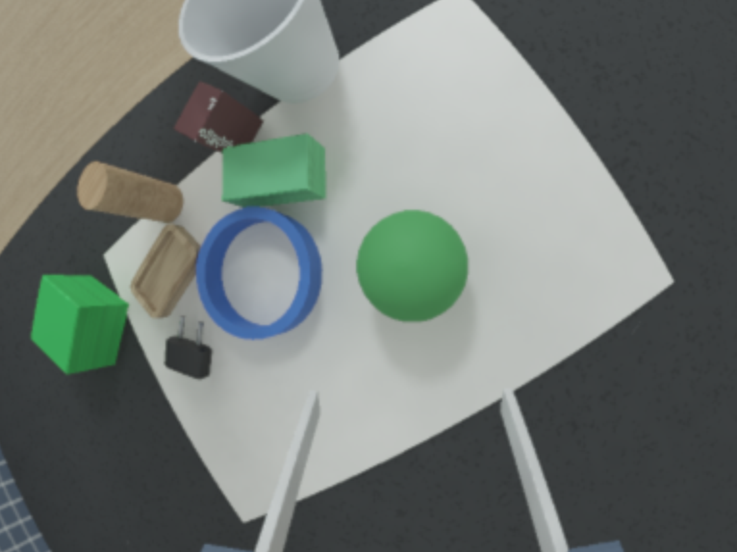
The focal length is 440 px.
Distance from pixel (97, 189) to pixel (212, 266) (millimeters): 103
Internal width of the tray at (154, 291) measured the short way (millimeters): 33
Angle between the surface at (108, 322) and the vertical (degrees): 0
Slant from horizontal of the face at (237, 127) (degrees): 90
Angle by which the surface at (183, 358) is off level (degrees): 0
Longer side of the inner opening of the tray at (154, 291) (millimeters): 62
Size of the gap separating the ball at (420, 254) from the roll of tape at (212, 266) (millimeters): 36
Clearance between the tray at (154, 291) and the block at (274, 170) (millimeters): 49
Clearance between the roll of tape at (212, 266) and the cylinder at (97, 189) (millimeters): 50
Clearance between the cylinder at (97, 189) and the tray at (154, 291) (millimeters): 6
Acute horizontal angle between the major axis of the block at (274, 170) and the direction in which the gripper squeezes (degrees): 2
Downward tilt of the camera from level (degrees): 76
